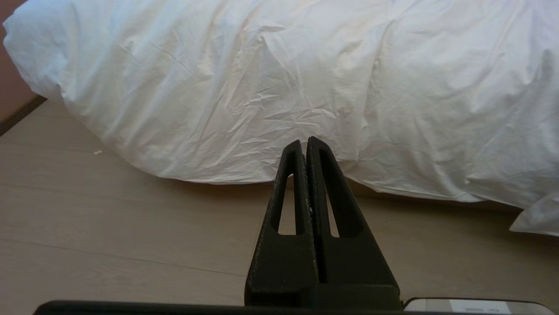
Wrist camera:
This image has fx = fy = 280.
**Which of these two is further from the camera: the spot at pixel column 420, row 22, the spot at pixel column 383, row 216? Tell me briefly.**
Farther: the spot at pixel column 383, row 216

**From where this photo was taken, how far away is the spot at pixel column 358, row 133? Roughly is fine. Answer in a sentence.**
That's 0.62 m.

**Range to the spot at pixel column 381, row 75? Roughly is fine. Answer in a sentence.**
The depth is 0.56 m.

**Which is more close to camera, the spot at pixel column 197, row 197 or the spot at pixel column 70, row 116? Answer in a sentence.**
The closer one is the spot at pixel column 197, row 197.

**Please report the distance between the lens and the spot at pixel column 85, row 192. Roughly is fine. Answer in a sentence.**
The depth is 1.04 m.

